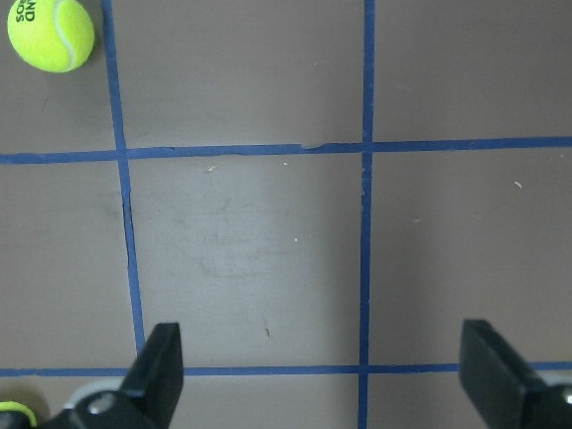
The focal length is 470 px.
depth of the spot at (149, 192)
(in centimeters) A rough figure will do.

46

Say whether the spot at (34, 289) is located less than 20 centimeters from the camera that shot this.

No

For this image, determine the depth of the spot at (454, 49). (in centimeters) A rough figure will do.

42

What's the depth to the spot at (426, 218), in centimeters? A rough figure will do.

46

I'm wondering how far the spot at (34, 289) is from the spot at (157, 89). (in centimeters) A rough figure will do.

25

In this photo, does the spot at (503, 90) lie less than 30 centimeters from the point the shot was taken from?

No

